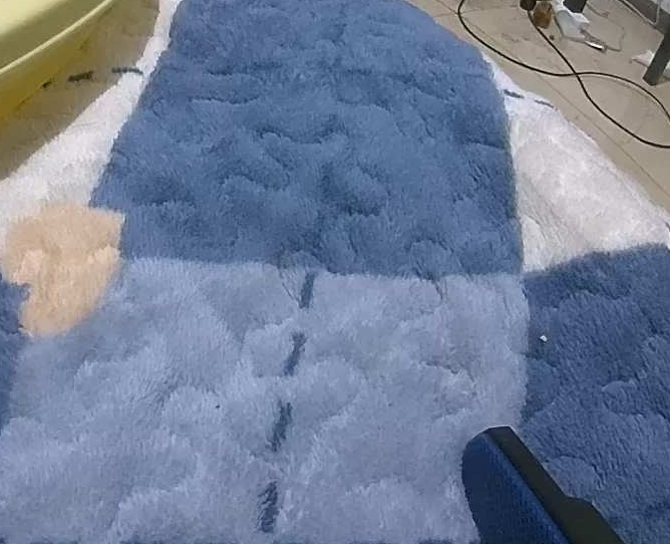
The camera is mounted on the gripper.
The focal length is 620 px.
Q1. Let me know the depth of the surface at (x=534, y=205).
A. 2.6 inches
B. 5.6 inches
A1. B.

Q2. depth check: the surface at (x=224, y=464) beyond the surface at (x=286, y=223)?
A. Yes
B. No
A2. B.

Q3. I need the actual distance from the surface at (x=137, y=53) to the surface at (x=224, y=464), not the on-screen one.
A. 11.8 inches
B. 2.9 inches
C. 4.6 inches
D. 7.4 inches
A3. C.

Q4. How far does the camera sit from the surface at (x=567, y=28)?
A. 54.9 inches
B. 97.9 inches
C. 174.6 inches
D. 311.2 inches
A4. A.

